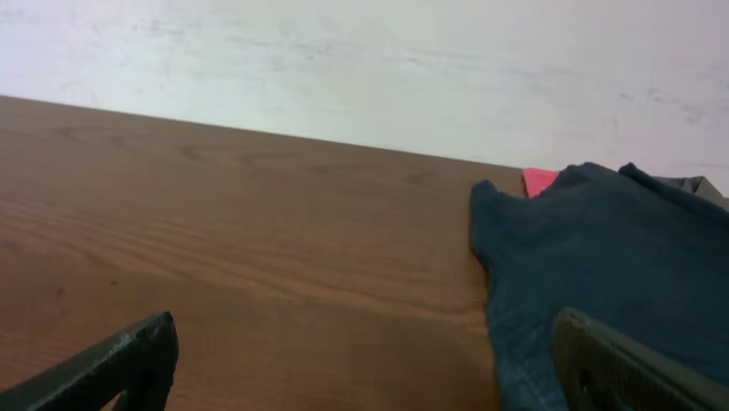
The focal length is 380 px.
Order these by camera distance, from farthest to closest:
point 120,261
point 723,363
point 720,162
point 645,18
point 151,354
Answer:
point 720,162, point 645,18, point 120,261, point 723,363, point 151,354

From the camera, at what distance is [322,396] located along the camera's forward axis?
0.828 feet

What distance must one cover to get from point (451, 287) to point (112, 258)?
0.308 m

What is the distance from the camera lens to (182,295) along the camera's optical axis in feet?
1.022

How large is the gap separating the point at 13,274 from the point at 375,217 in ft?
1.088

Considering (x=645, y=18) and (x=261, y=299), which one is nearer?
(x=261, y=299)

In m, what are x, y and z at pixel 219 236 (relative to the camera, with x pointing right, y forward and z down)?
(-0.144, 0.381, 0.031)

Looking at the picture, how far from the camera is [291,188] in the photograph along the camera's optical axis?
474 millimetres

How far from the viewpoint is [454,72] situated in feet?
1.734

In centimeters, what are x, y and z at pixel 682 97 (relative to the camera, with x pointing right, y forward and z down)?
(41.3, 49.4, -14.0)

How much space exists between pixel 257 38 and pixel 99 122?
28.4 centimetres

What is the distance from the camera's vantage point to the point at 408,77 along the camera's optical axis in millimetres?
543

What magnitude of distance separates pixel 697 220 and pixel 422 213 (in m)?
0.263

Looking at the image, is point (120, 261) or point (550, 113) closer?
point (120, 261)

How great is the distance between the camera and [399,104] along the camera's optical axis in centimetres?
56.5

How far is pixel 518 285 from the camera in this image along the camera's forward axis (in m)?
0.333

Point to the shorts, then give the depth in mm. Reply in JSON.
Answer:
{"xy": [601, 274], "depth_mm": 319}

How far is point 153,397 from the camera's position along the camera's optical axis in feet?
0.282
